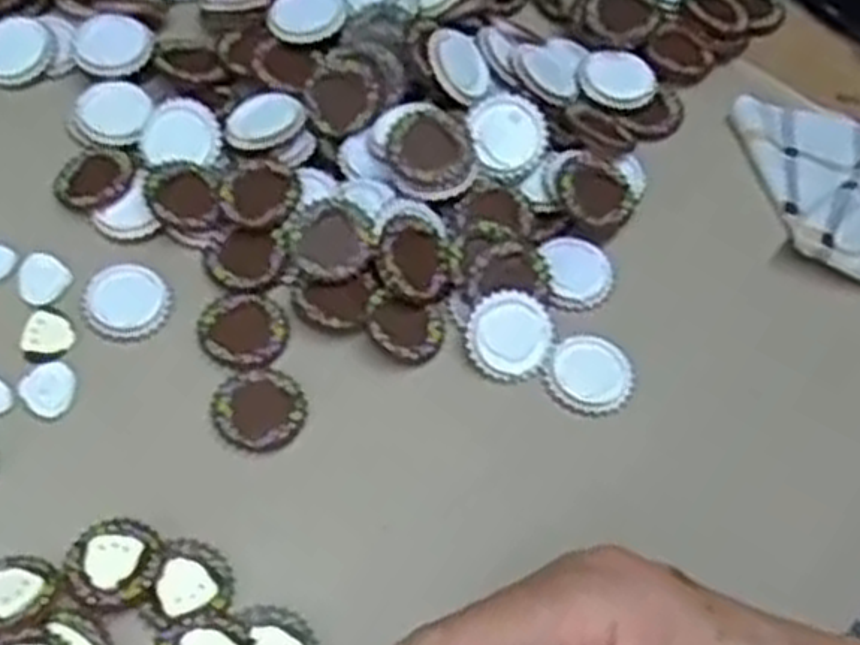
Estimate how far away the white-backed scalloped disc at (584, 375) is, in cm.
37.6
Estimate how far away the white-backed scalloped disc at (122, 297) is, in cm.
38.3
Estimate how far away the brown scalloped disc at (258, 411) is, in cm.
36.7
